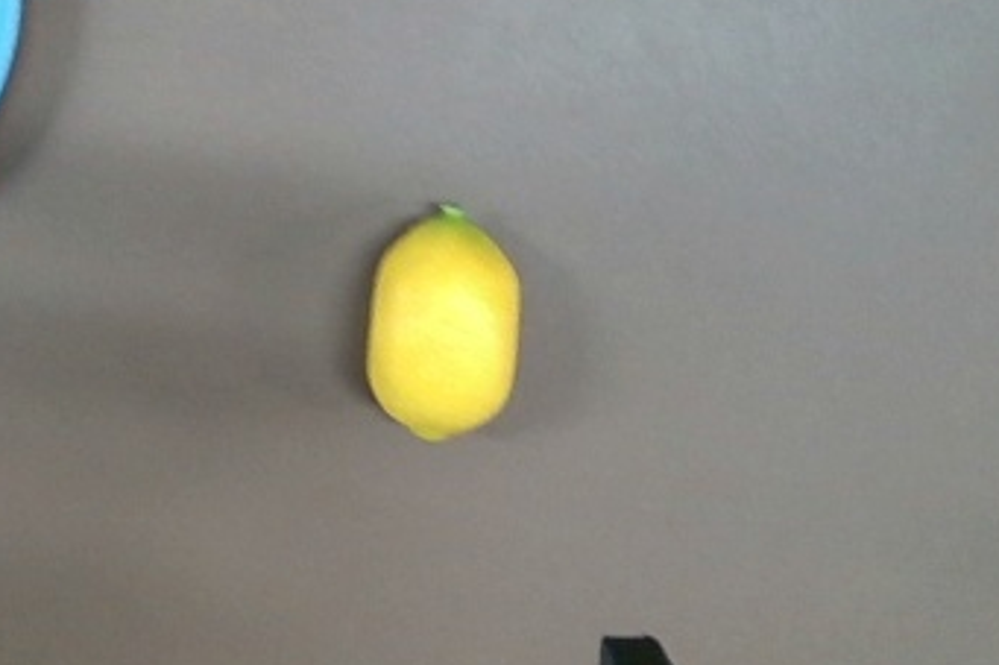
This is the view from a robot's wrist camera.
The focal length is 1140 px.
More than 0.1 metres wide: is that true of the lemon? (Y/N) -> N
Please estimate the real-world length of the lemon, taking its longest visible dimension. -> approx. 0.092 metres
How far back from the lens is the lemon? -> approx. 0.423 metres
